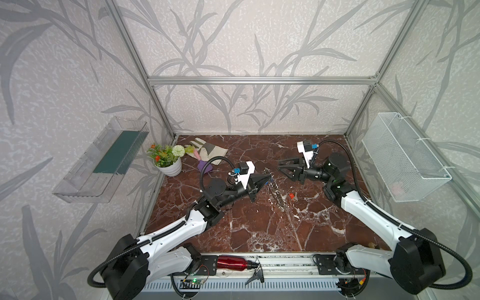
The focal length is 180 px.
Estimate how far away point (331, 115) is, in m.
1.189
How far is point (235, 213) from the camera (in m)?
0.900
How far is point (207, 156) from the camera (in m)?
1.120
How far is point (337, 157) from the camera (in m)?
0.595
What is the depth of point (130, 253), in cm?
47.0
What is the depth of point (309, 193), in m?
0.970
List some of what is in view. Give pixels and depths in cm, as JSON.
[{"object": "purple trowel pink handle", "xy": [201, 164], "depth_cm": 108.5}, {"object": "artificial green plant with flowers", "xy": [165, 156], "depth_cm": 88.4}, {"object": "white ribbed plant pot", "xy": [173, 170], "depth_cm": 97.6}]
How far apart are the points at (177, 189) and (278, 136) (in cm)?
70.0
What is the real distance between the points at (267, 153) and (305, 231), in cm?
49.0
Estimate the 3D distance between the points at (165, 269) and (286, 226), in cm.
52.1
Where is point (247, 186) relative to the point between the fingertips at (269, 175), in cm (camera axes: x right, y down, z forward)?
-7.9, 3.0, -5.6
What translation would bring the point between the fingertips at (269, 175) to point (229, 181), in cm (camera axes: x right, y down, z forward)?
-14.0, 1.6, -4.4
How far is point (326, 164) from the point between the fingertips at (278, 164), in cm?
17.0
